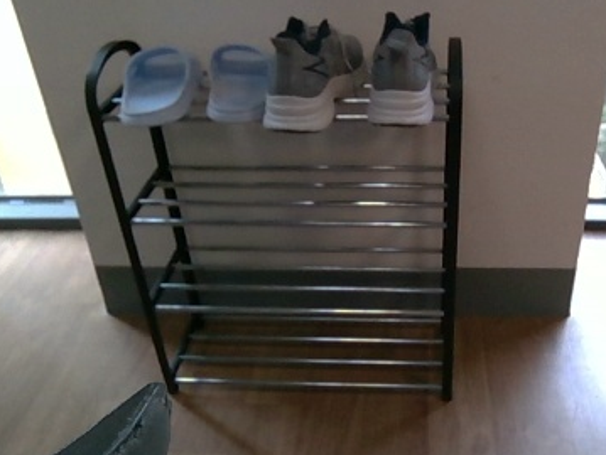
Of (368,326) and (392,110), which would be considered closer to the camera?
(392,110)

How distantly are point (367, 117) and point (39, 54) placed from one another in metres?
0.557

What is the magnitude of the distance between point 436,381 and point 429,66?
551 millimetres

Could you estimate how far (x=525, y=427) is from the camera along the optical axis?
3.383ft

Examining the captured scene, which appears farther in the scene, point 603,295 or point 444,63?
point 603,295

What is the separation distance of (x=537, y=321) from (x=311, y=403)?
471mm

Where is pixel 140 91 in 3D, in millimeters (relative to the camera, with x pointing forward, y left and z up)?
(944, 213, 181)

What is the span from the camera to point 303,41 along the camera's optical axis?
89.6 centimetres

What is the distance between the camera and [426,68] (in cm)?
88.0

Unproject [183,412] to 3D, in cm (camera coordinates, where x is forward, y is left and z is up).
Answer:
(114.8, 19.8, -31.0)

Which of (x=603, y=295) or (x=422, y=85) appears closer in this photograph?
(x=422, y=85)

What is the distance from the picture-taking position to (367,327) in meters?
1.255

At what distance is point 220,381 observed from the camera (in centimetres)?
117.5

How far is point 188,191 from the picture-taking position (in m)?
1.224

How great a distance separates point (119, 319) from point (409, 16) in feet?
2.797

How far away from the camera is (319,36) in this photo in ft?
2.967

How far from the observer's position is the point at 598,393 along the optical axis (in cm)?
107.5
